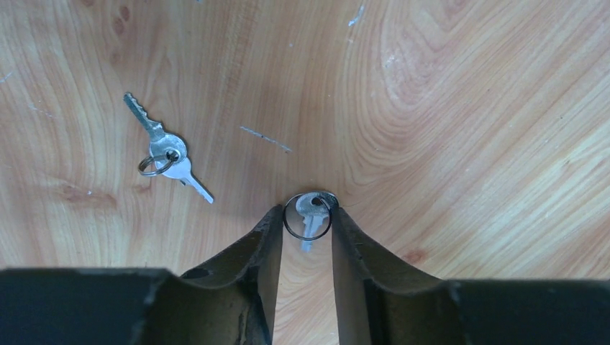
(1) Say whether the surface at column 291, row 212 is located less than 10 centimetres from the camera that shot this.
Solution: no
(2) Tell me if the surface at column 307, row 323 is nearer to the camera than 10 centimetres.
Solution: no
(3) Depth of the surface at column 303, row 104 from the viewer?
Solution: Roughly 11.7 centimetres from the viewpoint.
(4) closer one? the surface at column 221, row 237 / the surface at column 214, row 151
Solution: It looks like the surface at column 214, row 151 is nearer.
(5) Between the surface at column 303, row 104 and the surface at column 511, row 139, how far is it?
Solution: Best guess: 8.5 centimetres.
(6) Estimate the distance from the camera to the surface at column 511, row 139.
Solution: Maybe 12.4 centimetres.
(7) Estimate depth: the surface at column 51, row 152.
Solution: The depth is 13.3 centimetres.
(8) Could you work out the distance between the surface at column 307, row 323 and the surface at column 51, row 152?
Solution: Best guess: 17.8 centimetres.
